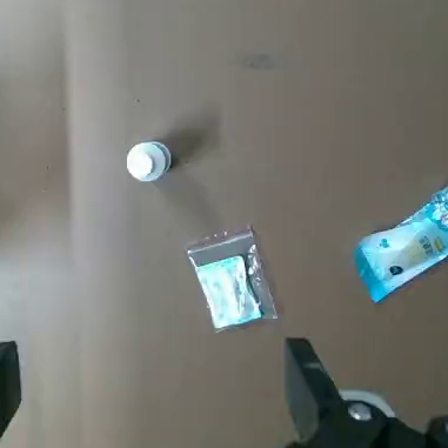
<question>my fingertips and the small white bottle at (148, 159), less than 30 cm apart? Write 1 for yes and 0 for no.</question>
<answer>0</answer>
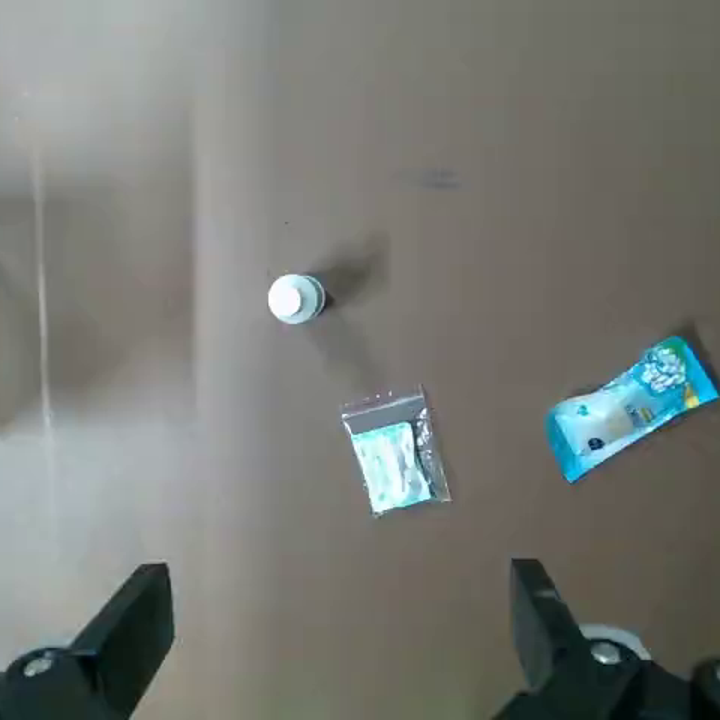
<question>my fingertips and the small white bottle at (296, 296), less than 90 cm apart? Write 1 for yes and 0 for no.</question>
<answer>1</answer>
